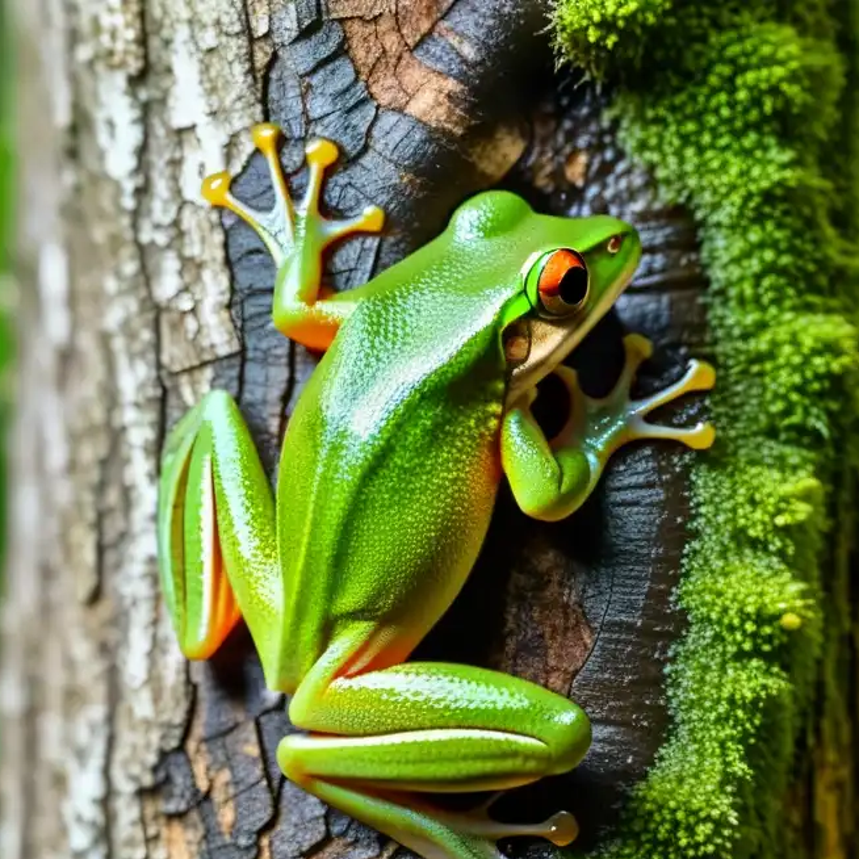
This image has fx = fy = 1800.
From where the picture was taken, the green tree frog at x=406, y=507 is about 141 mm away.
